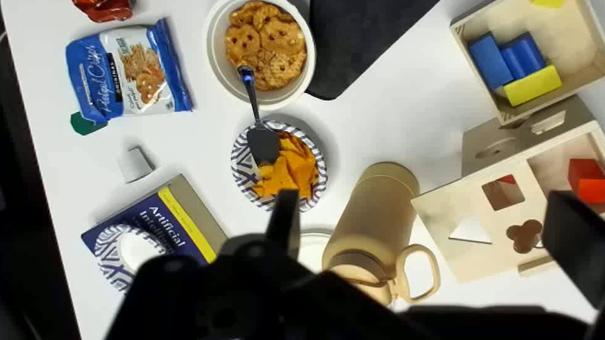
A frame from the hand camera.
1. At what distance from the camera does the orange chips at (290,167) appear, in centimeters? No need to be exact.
around 67 cm
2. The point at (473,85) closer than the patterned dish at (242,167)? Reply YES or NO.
YES
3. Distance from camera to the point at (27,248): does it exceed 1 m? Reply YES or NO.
YES
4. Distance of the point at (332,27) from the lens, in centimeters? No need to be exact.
around 58 cm
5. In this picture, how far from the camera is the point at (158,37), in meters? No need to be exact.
around 0.66 m
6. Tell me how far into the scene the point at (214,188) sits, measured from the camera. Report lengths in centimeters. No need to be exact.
around 77 cm
